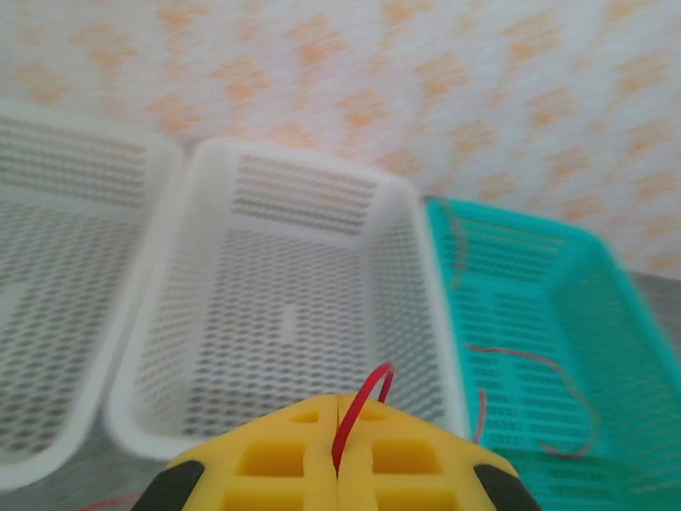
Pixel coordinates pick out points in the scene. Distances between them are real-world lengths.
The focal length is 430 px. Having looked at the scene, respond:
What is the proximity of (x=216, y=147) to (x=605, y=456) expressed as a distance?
0.55 m

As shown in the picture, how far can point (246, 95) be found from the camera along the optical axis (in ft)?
1.61

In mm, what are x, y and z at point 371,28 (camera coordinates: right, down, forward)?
(32, -233, 440)

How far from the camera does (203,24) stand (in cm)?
43.3

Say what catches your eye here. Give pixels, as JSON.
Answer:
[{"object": "thin red wire", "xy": [364, 392]}]

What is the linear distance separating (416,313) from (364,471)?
0.38 meters

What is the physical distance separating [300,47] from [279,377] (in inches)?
13.45

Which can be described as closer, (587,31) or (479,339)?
(587,31)

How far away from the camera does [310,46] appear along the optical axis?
0.45 metres

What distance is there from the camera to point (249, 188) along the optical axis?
0.52 metres

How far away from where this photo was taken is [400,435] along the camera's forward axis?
7.3 centimetres

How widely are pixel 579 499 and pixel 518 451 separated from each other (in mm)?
70

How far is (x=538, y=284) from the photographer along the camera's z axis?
61.6 cm

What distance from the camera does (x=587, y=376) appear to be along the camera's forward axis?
526mm

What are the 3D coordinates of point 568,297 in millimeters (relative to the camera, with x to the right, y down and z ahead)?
(307, 56, 584)

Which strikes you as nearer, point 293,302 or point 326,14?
point 326,14

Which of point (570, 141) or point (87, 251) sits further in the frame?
point (570, 141)

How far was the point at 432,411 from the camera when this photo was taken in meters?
0.37
